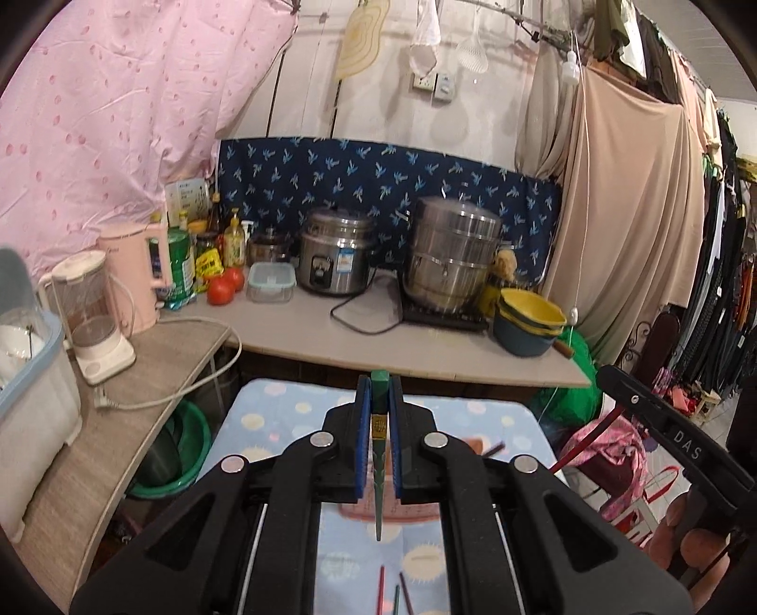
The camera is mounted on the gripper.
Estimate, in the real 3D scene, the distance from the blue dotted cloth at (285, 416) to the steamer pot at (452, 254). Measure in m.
0.591 m
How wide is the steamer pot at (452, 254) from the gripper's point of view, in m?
0.250 m
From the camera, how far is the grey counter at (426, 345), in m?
0.787 m
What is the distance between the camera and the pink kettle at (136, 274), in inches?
19.2 in
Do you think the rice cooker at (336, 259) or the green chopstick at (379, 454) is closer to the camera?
the green chopstick
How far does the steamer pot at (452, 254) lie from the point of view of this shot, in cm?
78.4 cm
